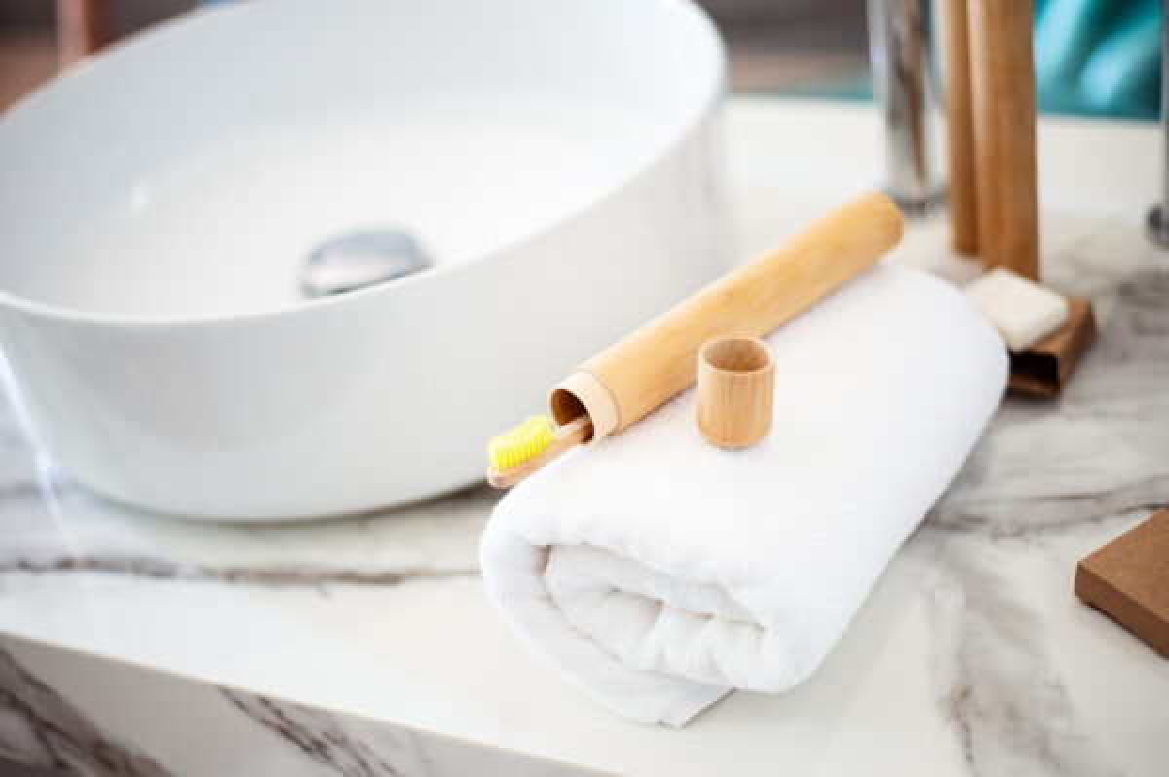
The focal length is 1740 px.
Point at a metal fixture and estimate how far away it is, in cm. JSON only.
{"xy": [361, 261], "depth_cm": 91.5}
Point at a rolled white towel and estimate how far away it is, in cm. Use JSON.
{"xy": [754, 518], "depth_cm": 66.6}
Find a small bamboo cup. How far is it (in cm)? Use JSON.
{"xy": [735, 390], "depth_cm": 66.7}
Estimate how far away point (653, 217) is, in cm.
80.7
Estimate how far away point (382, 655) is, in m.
0.778
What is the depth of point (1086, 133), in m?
1.035
